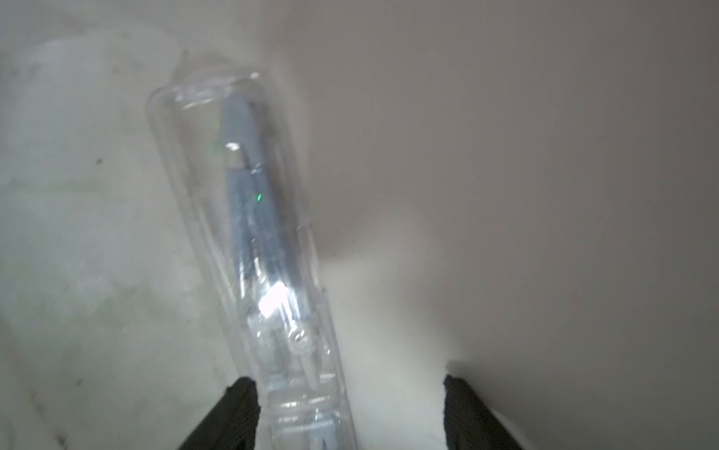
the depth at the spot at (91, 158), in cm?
About 10.5 centimetres from the camera.
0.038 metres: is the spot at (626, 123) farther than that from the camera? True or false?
true
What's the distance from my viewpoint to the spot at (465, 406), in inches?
The camera is 3.3 inches from the spot at (465, 406).
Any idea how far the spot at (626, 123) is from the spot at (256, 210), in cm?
Somewhere around 9.9 centimetres.
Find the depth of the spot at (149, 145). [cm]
That's 10.3 centimetres.
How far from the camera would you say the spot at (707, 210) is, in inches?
The camera is 2.4 inches from the spot at (707, 210).
